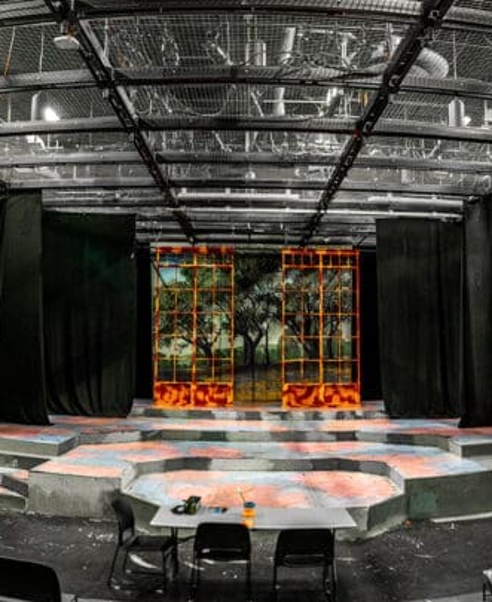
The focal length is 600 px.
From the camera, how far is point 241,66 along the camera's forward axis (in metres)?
6.05

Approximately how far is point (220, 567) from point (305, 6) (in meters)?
4.79

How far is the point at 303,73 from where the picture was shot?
600 cm

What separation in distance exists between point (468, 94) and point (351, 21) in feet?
5.36

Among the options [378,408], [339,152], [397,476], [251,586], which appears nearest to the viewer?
[251,586]

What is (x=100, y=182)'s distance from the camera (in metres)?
10.2

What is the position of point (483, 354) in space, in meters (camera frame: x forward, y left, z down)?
(10.64, -4.32, 0.99)

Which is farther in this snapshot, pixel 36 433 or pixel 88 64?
pixel 36 433

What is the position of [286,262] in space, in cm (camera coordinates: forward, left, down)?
(1394, -95, -86)

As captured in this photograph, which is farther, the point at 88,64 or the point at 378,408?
the point at 378,408

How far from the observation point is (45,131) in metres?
7.69

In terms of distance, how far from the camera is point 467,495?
677cm

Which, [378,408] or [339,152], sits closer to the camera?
[339,152]

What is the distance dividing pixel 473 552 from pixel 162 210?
344 inches

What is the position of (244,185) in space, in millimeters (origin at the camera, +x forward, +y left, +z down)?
(9791, 12, -1837)

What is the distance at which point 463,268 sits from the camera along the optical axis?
11196 millimetres

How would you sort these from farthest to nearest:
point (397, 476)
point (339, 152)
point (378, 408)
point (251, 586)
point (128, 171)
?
point (378, 408) > point (128, 171) > point (339, 152) > point (397, 476) > point (251, 586)

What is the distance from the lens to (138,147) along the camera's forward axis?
8027mm

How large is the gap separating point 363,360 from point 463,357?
5050 mm

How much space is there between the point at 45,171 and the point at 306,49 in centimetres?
623

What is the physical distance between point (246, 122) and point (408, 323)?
684 centimetres

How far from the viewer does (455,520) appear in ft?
21.6

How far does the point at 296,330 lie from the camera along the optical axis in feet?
45.0
